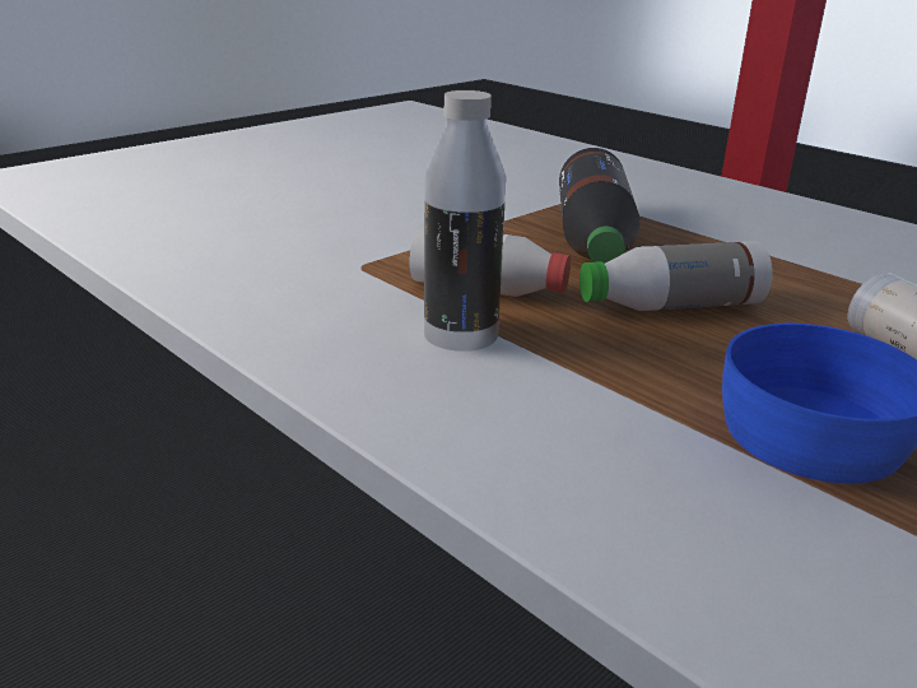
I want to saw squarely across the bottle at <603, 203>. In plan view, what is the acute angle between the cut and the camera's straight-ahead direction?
85 degrees.
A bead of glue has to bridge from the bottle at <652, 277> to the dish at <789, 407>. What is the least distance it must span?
10.2 cm.
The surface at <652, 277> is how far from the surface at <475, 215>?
15.9 cm.
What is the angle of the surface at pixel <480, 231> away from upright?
0 degrees.
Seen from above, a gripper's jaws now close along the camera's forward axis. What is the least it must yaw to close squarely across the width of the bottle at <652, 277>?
11 degrees.
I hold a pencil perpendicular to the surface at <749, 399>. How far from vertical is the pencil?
88 degrees.
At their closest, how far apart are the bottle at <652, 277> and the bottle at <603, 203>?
1.6 cm.
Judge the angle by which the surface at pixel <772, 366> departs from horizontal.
79 degrees.
